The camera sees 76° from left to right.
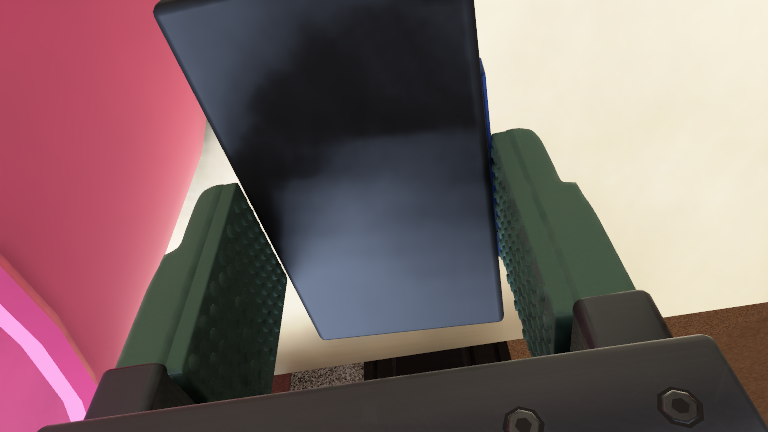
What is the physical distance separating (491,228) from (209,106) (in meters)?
0.073

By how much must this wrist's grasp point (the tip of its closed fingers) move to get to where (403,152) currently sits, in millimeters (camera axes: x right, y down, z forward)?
(6, -14, -19)

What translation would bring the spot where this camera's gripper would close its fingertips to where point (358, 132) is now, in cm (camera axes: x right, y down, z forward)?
(-0.4, -1.8, -2.2)

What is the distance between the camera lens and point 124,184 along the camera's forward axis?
8.11 inches

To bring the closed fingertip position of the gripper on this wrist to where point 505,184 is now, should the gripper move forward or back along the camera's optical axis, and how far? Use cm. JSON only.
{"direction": "back", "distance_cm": 2.6}

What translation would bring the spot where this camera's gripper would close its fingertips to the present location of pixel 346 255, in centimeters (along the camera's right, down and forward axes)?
(-0.8, 1.1, 0.4)

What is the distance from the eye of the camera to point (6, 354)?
35.4cm

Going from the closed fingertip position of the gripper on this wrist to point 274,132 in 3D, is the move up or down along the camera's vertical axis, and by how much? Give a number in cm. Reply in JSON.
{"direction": "up", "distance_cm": 1.8}

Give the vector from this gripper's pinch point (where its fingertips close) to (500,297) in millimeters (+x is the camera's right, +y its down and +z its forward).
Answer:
(36, 25, 15)

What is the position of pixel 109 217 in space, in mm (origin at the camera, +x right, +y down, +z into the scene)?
(-107, 1, 193)

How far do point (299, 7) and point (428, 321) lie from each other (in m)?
0.099

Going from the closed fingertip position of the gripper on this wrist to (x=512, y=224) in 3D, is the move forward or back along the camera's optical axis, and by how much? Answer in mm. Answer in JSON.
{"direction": "back", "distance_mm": 30}

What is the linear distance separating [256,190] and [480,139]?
0.055m

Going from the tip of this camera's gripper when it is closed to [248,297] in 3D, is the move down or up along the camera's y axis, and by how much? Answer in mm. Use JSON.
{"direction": "down", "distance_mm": 19}

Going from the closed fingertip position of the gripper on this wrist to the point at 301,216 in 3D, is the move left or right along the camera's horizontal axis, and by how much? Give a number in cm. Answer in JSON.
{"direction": "left", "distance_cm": 1.9}

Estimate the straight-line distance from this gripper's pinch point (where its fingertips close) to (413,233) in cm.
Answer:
1.1

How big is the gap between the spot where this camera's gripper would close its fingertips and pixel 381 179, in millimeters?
16

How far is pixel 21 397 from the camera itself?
0.322 metres

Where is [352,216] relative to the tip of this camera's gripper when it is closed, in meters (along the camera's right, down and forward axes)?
(-0.006, 0.001, -0.006)

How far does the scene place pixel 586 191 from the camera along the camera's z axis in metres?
0.414
